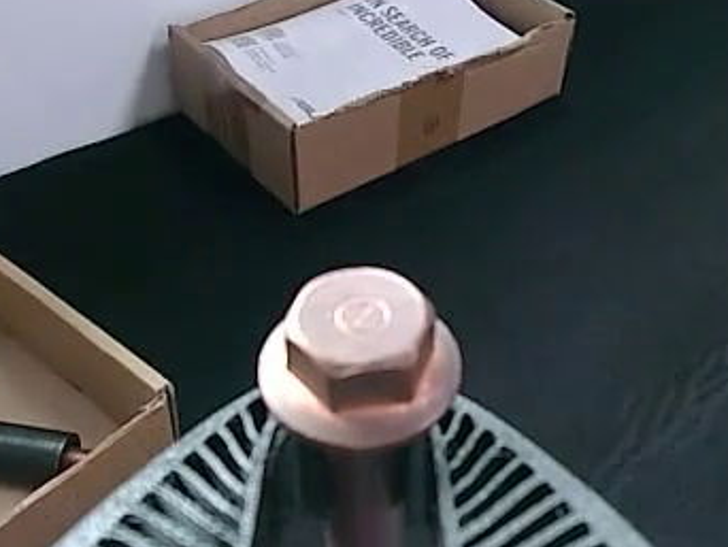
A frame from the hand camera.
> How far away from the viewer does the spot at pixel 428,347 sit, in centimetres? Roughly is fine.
11
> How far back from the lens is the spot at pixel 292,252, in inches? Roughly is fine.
17
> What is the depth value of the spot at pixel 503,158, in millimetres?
495
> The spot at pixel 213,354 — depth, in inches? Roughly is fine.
16
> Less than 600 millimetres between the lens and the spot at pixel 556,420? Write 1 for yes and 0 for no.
1
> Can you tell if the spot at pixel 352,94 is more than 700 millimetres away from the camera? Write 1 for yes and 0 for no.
0
